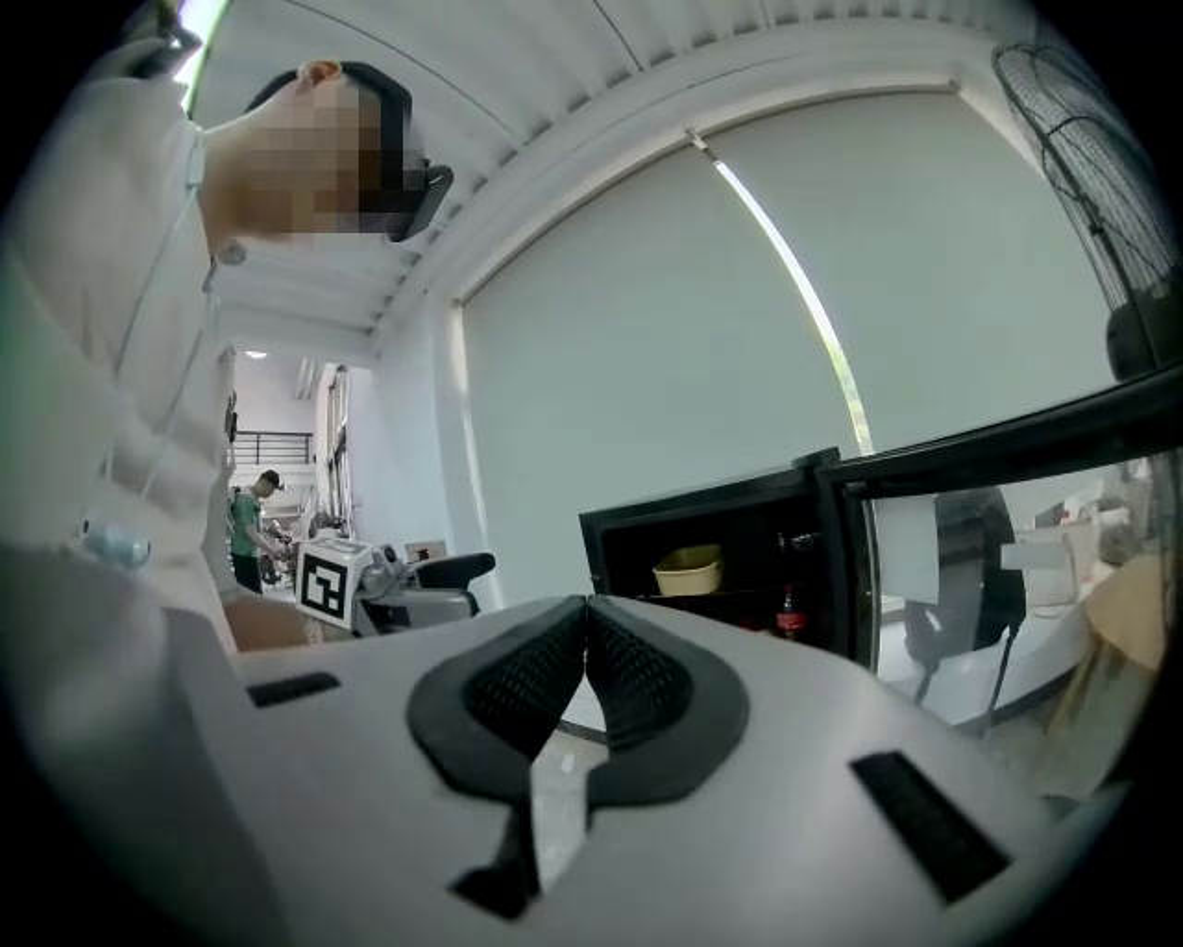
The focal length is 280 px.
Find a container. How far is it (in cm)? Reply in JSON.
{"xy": [690, 572], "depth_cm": 43.0}
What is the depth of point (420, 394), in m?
1.612
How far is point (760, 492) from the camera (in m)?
0.327
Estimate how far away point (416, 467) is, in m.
1.651
